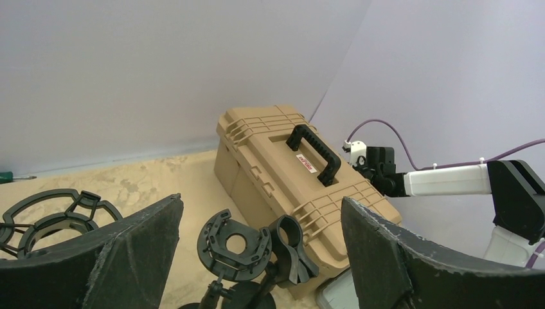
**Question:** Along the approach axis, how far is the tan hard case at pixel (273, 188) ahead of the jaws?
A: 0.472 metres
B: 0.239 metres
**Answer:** B

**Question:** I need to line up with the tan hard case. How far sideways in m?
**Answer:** right 0.002 metres

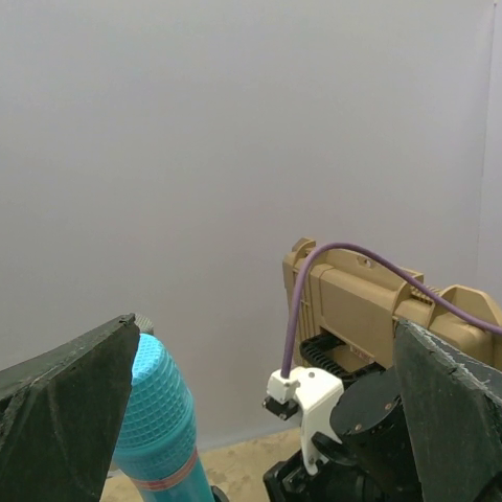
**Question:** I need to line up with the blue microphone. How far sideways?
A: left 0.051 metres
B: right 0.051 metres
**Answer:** A

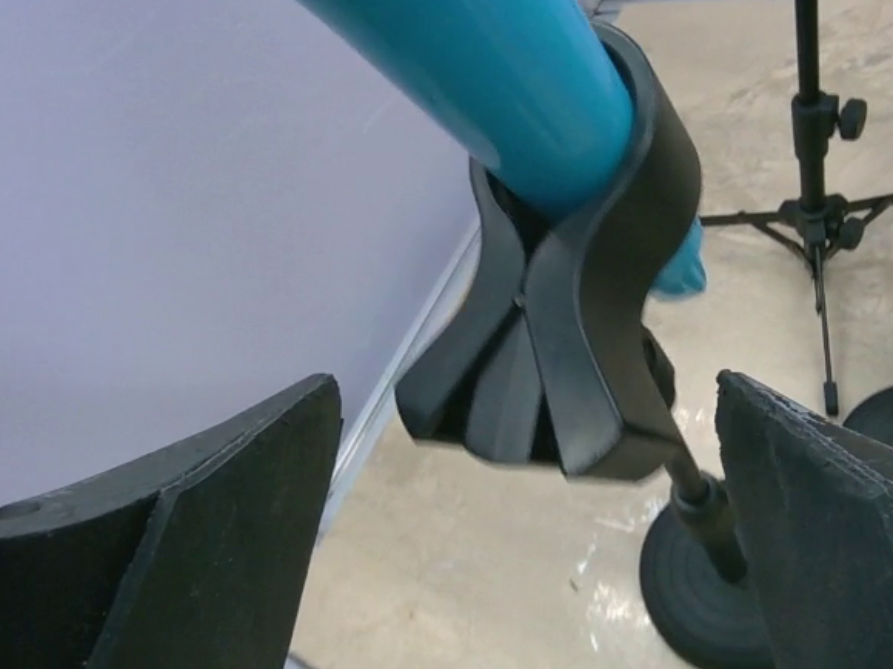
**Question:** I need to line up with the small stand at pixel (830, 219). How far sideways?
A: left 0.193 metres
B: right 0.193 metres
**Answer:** B

